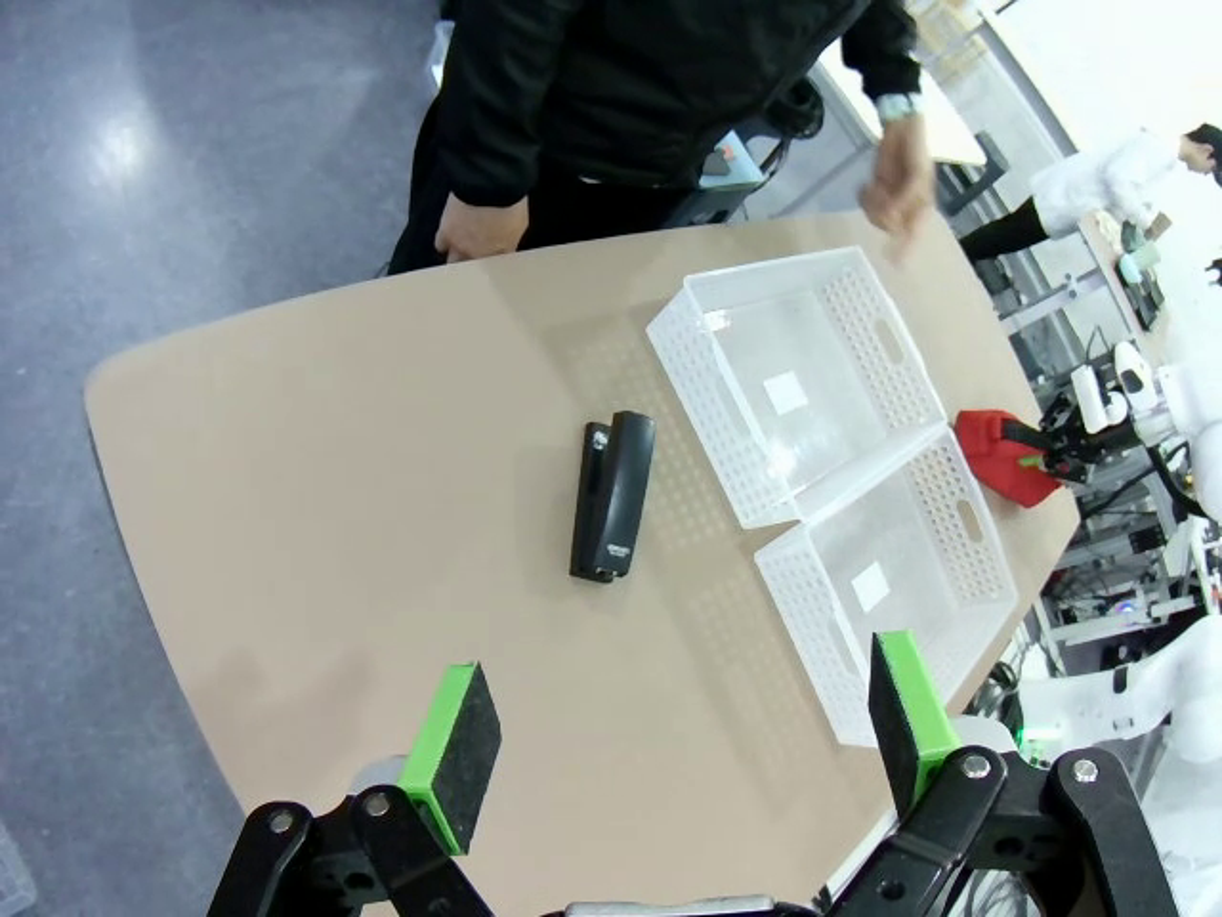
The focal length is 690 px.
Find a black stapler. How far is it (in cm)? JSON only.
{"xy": [617, 453], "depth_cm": 47.0}
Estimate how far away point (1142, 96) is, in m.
2.406
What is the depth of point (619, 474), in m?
0.466
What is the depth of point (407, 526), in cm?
42.7
